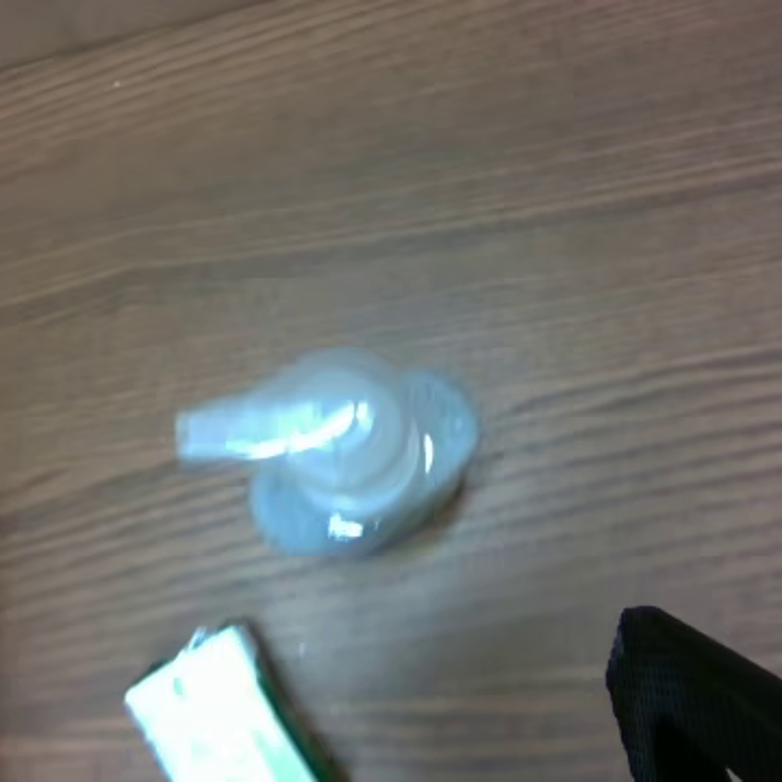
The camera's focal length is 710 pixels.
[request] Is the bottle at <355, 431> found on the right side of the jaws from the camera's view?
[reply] yep
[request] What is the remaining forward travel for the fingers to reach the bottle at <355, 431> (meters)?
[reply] 0.079 meters
